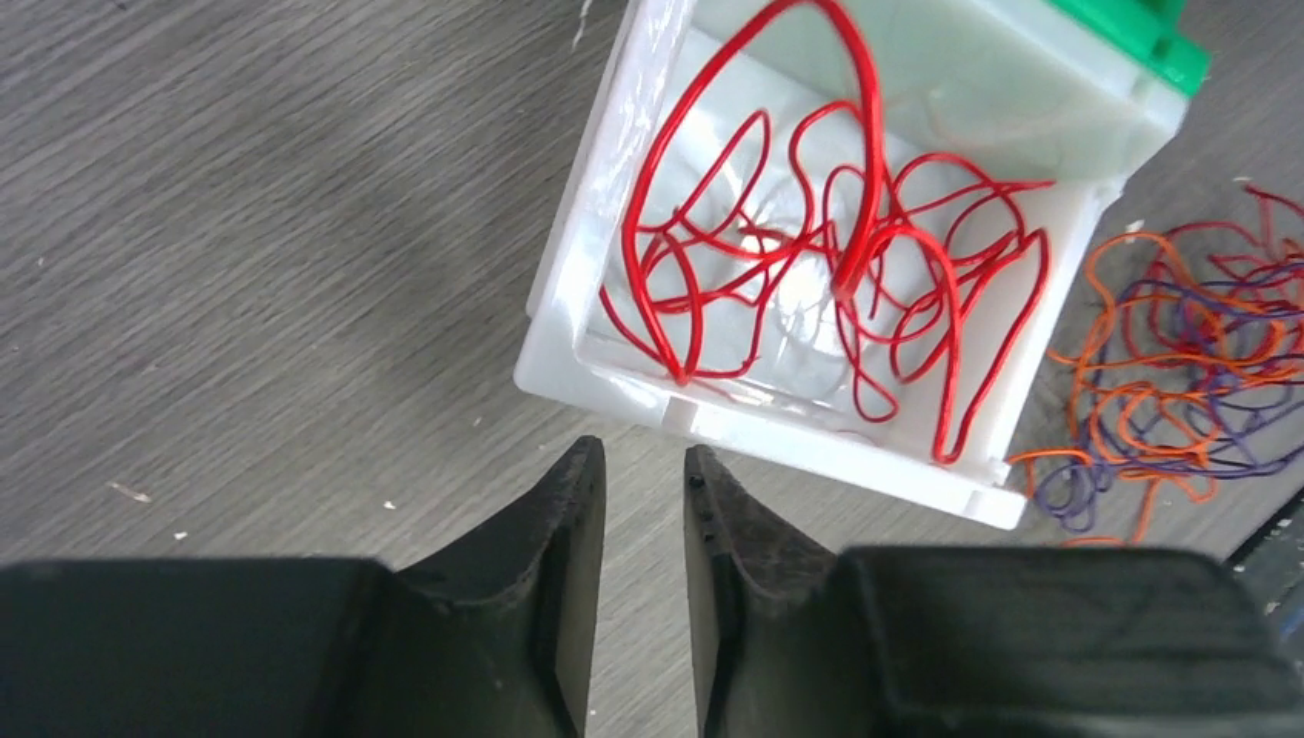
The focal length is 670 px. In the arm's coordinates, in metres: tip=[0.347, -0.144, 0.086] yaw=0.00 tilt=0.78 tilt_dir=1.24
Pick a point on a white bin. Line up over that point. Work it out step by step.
White bin: pixel (1020, 91)
Spot straight below the gripper: (579, 398)
Gap right in the picture ≈ 0.106 m
Gap up in the picture ≈ 0.087 m
Picture right, in the arm's axes = (cos(yaw), sin(yaw)) = (cos(0.00), sin(0.00)) = (1.000, 0.000)
Picture up, in the arm's axes = (-sin(yaw), cos(yaw)) = (0.000, 1.000)
Move = gap right × picture right + gap up × picture up = 0.106 × (1.000, 0.000) + 0.087 × (0.000, 1.000) = (0.106, 0.087) m
Target = tip + move = (0.347, -0.144) + (0.106, 0.087) = (0.453, -0.057) m
Length of the move = √(0.106² + 0.087²) = 0.137 m
Lined up before the move (within 0.02 m)? 0.137 ≥ 0.02, so no
